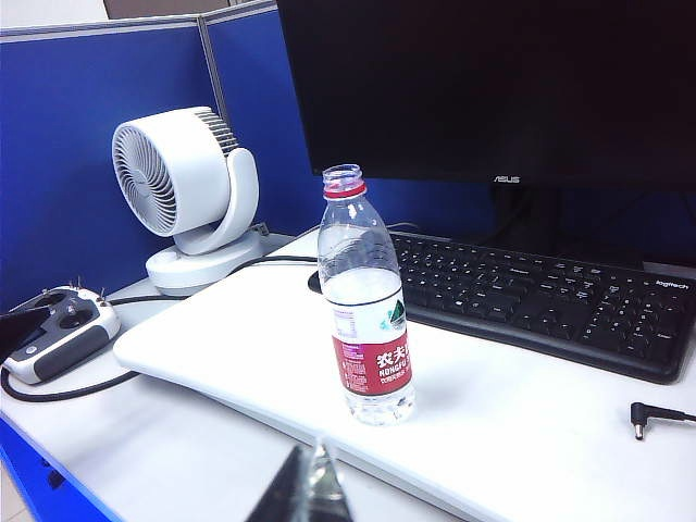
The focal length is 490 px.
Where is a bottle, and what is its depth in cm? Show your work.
Location: (359, 266)
Edge pixels: (327, 302), (400, 287)
Size in pixels = √((400 - 327)² + (302 - 287)²) = 75 px
Actual size ≈ 5.7 cm
Depth = focal length · actual size / size in pixels = 490 · 5.7 / 75 = 37.2 cm
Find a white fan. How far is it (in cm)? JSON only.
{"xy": [185, 173], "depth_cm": 77.0}
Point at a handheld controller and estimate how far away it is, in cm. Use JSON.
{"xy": [83, 321], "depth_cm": 72.2}
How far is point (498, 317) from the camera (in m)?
0.529
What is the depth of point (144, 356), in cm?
59.5
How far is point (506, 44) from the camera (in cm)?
50.4
